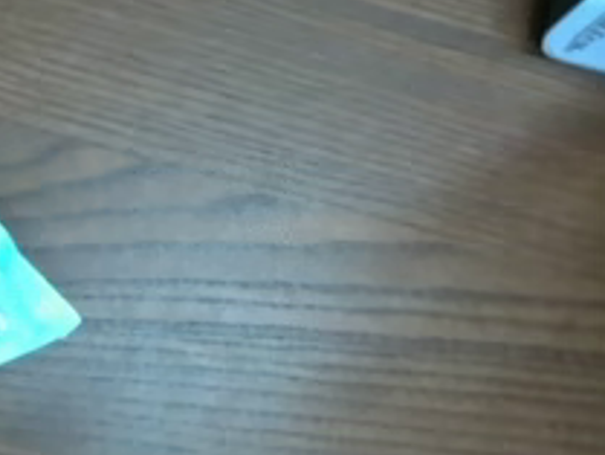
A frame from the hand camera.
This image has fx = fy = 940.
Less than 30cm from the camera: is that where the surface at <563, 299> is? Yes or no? no
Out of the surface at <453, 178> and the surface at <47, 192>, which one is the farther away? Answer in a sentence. The surface at <453, 178> is deeper.
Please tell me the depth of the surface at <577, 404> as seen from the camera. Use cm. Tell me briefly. 41.9cm.
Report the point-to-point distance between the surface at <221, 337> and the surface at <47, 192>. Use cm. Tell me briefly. roughly 8.9cm
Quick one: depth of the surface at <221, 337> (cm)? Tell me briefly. About 37.0cm.
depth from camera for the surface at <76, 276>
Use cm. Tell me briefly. 35.5cm from the camera.
